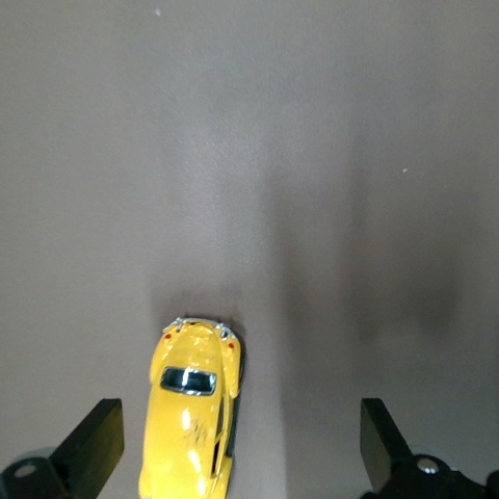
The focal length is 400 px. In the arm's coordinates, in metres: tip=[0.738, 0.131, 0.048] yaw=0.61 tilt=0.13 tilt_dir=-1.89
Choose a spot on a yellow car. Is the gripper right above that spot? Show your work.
Yellow car: at (197, 368)
Going straight down, the gripper lands at: (259, 351)
Offset right in the picture ~ -0.025 m
Offset up in the picture ~ 0.004 m
Picture right, in the arm's axes = (cos(yaw), sin(yaw)) = (cos(0.61), sin(0.61)) = (0.820, 0.573)
Picture up, in the arm's axes = (-sin(yaw), cos(yaw)) = (-0.573, 0.820)
Move = offset right * picture right + offset up * picture up = -0.025 * (0.820, 0.573) + 0.004 * (-0.573, 0.820) = (-0.023, -0.011) m
Target = tip + move = (0.738, 0.131) + (-0.023, -0.011) = (0.715, 0.120) m
Length of the move = sqrt((-0.023)**2 + (-0.011)**2) = 0.025 m
Lined up (within 0.02 m)? 0.025 >= 0.02, so no
